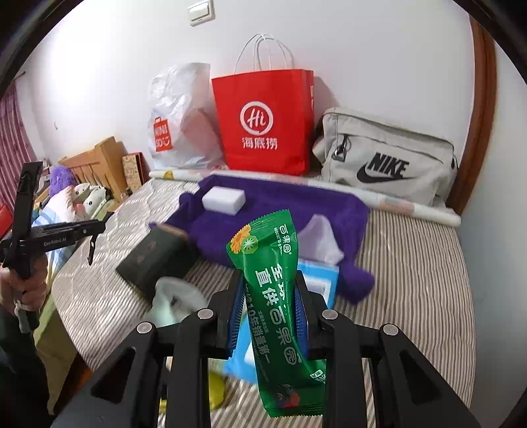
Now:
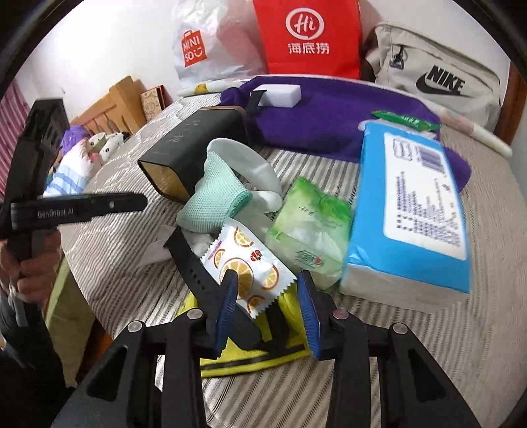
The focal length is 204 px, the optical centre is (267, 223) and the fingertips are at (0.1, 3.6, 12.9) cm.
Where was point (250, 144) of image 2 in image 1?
[195, 258]
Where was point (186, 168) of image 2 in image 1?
[146, 285]
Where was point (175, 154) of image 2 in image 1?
[138, 274]
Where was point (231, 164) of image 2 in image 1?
[171, 295]
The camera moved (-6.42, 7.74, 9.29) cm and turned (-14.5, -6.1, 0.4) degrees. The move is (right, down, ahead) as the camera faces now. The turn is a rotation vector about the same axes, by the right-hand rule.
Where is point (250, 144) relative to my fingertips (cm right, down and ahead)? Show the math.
Match in image 1: (195, 258)
Lens distortion: too large to triangulate
Depth by eye ≈ 25.4 cm
Right of the camera ≈ -2.2 cm
Down from the camera ≈ -10.5 cm
From the fingertips = (right, down, depth) − fingertips = (-2.2, -10.5, 25.4) − (0.1, 3.6, 12.9) = (-2.3, -14.1, 12.5) cm
Would closing now pinch that exact spot? no
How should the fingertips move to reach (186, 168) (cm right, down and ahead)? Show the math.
Match in image 1: (146, 285)
Lens distortion: too large to triangulate
Depth by eye ≈ 17.4 cm
Right of the camera ≈ -7.5 cm
Down from the camera ≈ -5.1 cm
From the fingertips = (right, down, depth) − fingertips = (-7.5, -5.1, 17.4) − (0.1, 3.6, 12.9) = (-7.6, -8.7, 4.5) cm
Would closing now pinch that exact spot? no
